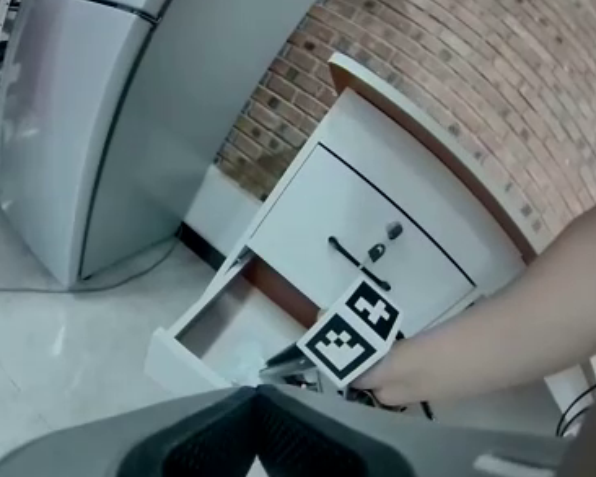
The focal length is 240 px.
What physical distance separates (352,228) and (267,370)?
0.23m

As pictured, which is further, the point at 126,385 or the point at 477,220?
the point at 126,385

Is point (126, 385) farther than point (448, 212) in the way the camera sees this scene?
Yes

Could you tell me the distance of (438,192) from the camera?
12.32 inches

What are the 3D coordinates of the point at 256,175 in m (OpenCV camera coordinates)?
(-0.158, -0.251, 0.946)

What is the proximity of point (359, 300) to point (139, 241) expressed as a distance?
2.651 ft

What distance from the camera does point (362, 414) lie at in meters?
0.08

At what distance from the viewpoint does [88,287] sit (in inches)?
22.42

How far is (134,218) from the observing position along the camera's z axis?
642mm

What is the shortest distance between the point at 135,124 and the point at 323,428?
1.917ft

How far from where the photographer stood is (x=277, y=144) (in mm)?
894

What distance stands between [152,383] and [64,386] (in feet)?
0.75

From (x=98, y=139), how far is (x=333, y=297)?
19.80 inches

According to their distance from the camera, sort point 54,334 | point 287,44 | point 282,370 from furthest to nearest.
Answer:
point 287,44
point 54,334
point 282,370

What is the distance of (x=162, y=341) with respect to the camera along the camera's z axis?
22.6cm

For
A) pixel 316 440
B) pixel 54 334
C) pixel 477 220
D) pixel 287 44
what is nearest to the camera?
pixel 316 440

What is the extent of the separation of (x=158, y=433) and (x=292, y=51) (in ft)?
3.39

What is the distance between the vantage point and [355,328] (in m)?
0.21

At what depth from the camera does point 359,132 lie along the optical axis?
317 millimetres

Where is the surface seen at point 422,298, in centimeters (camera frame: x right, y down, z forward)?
(19.0, 8.7, 35.3)

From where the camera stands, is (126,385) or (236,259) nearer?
(236,259)

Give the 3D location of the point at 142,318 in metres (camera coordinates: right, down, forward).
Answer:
(-0.479, 0.242, 0.636)

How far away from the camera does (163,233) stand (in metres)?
0.91
